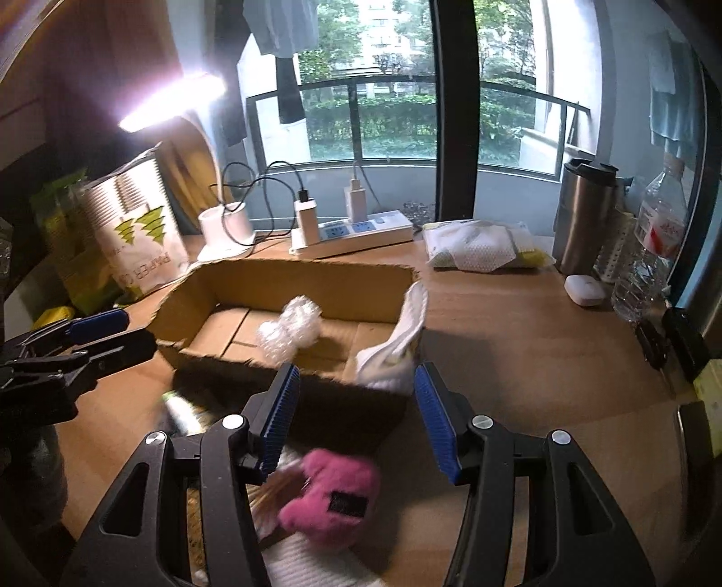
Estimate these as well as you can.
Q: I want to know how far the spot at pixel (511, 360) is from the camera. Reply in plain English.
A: I'd say 23.9 centimetres.
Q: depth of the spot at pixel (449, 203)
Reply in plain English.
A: I'd say 48.8 centimetres.
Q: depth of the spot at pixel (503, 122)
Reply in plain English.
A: It's 148.1 centimetres away.
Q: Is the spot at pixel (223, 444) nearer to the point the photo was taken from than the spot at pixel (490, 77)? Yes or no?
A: Yes
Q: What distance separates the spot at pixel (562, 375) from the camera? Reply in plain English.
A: It's about 21.1 centimetres away.
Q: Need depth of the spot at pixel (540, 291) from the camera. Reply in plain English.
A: I'd say 30.8 centimetres.
